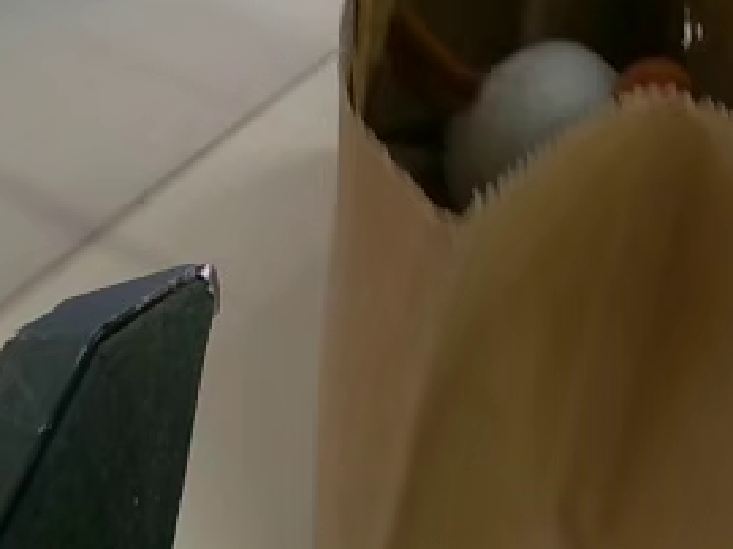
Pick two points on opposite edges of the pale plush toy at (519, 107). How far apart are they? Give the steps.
True size ≈ 4.9 cm
Opposite edges: (447, 159), (596, 54)
Size in the image = √((596 − 447)² + (159 − 54)²) = 182 px
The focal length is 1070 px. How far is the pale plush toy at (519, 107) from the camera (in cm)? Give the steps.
Distance from the camera = focal length × true size / size in the image = 1070 × 4.9 / 182 = 28.8 cm
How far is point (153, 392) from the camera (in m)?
0.09
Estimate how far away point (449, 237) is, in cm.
14.3
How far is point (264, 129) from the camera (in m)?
0.38
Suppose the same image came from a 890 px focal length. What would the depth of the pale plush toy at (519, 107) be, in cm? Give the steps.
Distance from the camera = focal length × true size / size in the image = 890 × 4.9 / 182 = 24.0 cm
